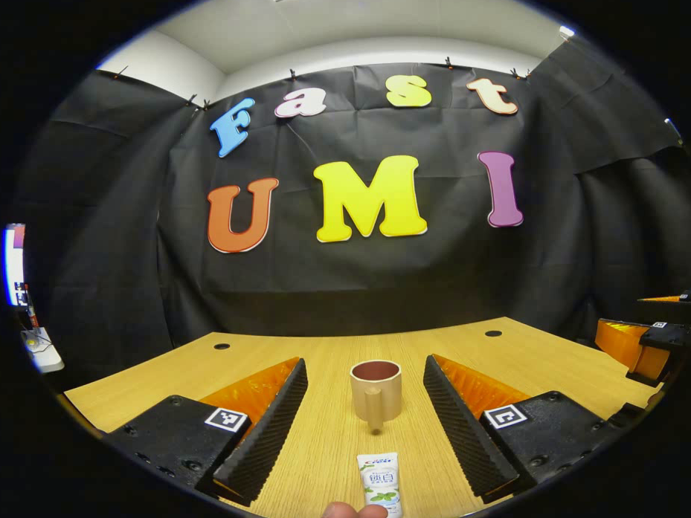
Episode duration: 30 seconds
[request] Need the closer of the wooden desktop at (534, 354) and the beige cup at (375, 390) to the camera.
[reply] beige cup
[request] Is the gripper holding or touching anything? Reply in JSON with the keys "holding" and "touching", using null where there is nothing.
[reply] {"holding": null, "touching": null}
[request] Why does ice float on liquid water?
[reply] Ice floats because it is less dense than liquid water.
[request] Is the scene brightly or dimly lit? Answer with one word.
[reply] Brightly
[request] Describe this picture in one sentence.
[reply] A fisheye view shows an open black and orange gripper over a wooden table with a beige mug and a small white tube held by fingertips, in front of black curtains with colourful letters reading "Fast UMI".
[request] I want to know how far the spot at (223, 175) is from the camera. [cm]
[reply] 75.4
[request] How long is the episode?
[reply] 30 seconds
